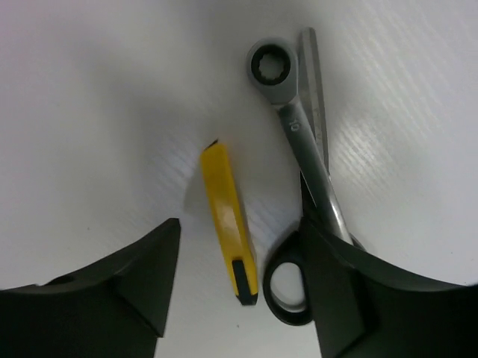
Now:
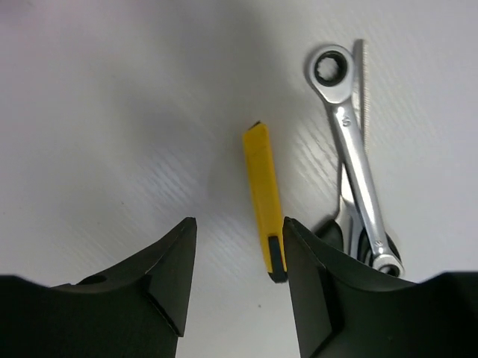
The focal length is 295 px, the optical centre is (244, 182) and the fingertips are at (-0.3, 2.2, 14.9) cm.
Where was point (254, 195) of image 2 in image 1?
[216, 219]
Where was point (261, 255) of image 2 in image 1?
[228, 278]
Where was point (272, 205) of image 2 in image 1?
[231, 227]
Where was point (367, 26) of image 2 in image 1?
[314, 13]
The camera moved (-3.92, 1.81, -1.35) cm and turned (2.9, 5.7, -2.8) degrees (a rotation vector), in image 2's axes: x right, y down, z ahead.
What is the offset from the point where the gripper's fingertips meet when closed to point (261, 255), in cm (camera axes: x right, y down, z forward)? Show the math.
In image 1: (228, 278)
Lens distortion: small
With the camera's turn undone = (228, 278) rotated by (-2.9, -5.7, 2.8) degrees = (193, 294)
Shift in x = 193 − 261 = -68 px
Pixels from centre = 193 − 244 = -51 px
Depth = (focal length × move right − pixels from centre × move ahead) ÷ shift = (295 × (-3.92) − (-51) × (-1.35)) ÷ (-68) = (-1156.4 − 68.85) ÷ (-68) = -1225.25 ÷ (-68) = 18.0 cm
Right of the camera = (x − centre x) × depth ÷ focal length = (261 − 244) × 18.0 ÷ 295 = 1.0 cm
Down from the camera = (y − centre y) × depth ÷ focal length = (255 − 182) × 18.0 ÷ 295 = 4.5 cm
Offset = (right, down, depth) − fingertips = (1.0, 4.5, 18.0) − (-0.3, 2.2, 14.9) = (1.3, 2.3, 3.1) cm
Between the fingers? no
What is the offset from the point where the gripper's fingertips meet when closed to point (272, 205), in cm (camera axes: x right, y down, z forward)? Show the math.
In image 1: (231, 227)
Lens distortion: small
With the camera's turn undone = (231, 227) rotated by (-2.9, -5.7, 2.8) degrees = (199, 242)
Shift in x = 199 − 272 = -73 px
Pixels from centre = 199 − 244 = -45 px
Depth = (focal length × move right − pixels from centre × move ahead) ÷ shift = (295 × (-3.92) − (-45) × (-1.35)) ÷ (-73) = (-1156.4 − 60.75) ÷ (-73) = -1217.15 ÷ (-73) = 16.7 cm
Right of the camera = (x − centre x) × depth ÷ focal length = (272 − 244) × 16.7 ÷ 295 = 1.6 cm
Down from the camera = (y − centre y) × depth ÷ focal length = (205 − 182) × 16.7 ÷ 295 = 1.3 cm
Offset = (right, down, depth) − fingertips = (1.6, 1.3, 16.7) − (-0.3, 2.2, 14.9) = (1.9, -0.9, 1.8) cm
Between the fingers? no
